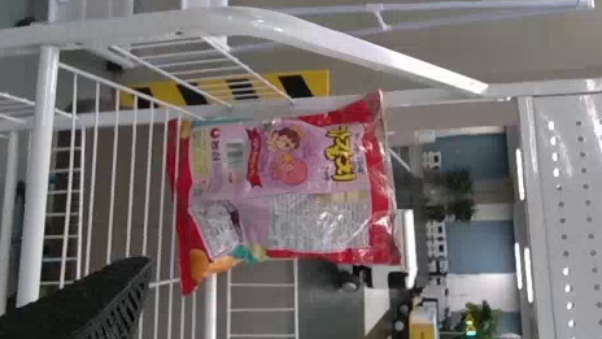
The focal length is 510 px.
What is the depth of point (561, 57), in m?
1.51
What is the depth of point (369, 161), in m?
0.51
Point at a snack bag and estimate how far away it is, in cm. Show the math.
Location: (300, 186)
Edge pixels: (178, 208), (390, 177)
Size in pixels = sqrt((390 - 178)^2 + (208 - 177)^2) = 214 px
Physical size ≈ 20.9 cm
Depth = focal length * physical size / size in pixels = 510 * 20.9 / 214 = 49.8 cm
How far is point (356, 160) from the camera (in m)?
0.51
